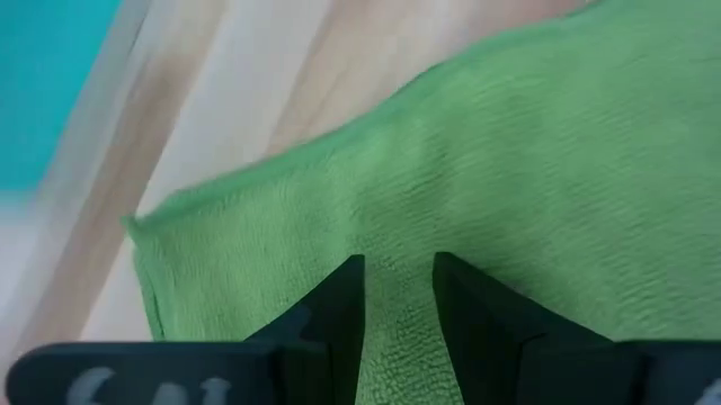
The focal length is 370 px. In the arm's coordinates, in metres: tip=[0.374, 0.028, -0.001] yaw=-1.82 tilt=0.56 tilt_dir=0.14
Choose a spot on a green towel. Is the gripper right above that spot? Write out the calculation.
Green towel: pixel (397, 330)
Spot straight below the gripper: (400, 269)
Error right in the picture ≈ -0.002 m
Error up in the picture ≈ -0.018 m
Picture right, in the arm's axes = (cos(yaw), sin(yaw)) = (cos(-1.82), sin(-1.82)) = (-0.247, -0.969)
Picture up, in the arm's axes = (-sin(yaw), cos(yaw)) = (0.969, -0.247)
Move = error right · picture right + error up · picture up = -0.002 · (-0.247, -0.969) + (-0.018) · (0.969, -0.247) = (-0.017, 0.006) m
Goal = tip + move = (0.374, 0.028) + (-0.017, 0.006) = (0.357, 0.034) m
Distance to move = √((-0.017)² + 0.006²) = 0.018 m
Lined up (within 0.02 m)? 0.018 < 0.02, so yes
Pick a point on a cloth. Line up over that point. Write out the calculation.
Cloth: pixel (397, 295)
Spot straight below the gripper: (400, 269)
Error right in the picture ≈ -0.001 m
Error up in the picture ≈ -0.008 m
Picture right, in the arm's axes = (cos(yaw), sin(yaw)) = (cos(-1.82), sin(-1.82)) = (-0.247, -0.969)
Picture up, in the arm's axes = (-sin(yaw), cos(yaw)) = (0.969, -0.247)
Move = error right · picture right + error up · picture up = -0.001 · (-0.247, -0.969) + (-0.008) · (0.969, -0.247) = (-0.008, 0.003) m
Goal = tip + move = (0.374, 0.028) + (-0.008, 0.003) = (0.366, 0.031) m
Distance to move = √((-0.008)² + 0.003²) = 0.009 m
Already lined up (within 0.02 m)? 0.009 < 0.02, so yes
